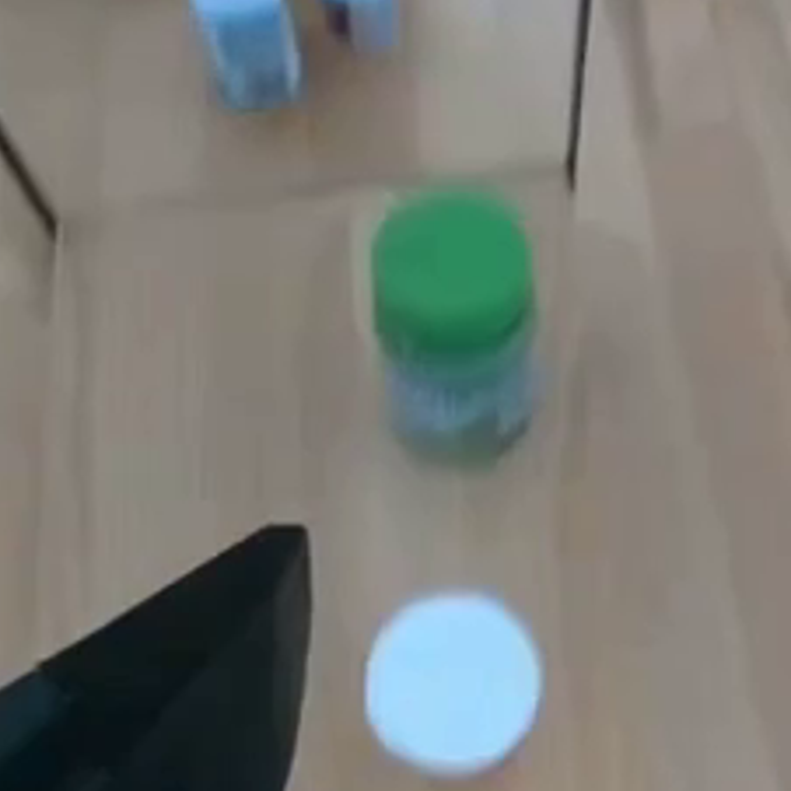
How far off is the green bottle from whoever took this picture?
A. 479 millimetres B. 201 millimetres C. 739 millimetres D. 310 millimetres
D. 310 millimetres
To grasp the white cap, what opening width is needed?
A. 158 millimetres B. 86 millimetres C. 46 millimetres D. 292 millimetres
C. 46 millimetres
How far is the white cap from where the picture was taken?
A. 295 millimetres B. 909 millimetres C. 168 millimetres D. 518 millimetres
A. 295 millimetres
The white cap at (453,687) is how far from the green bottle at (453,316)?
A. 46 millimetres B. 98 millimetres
B. 98 millimetres
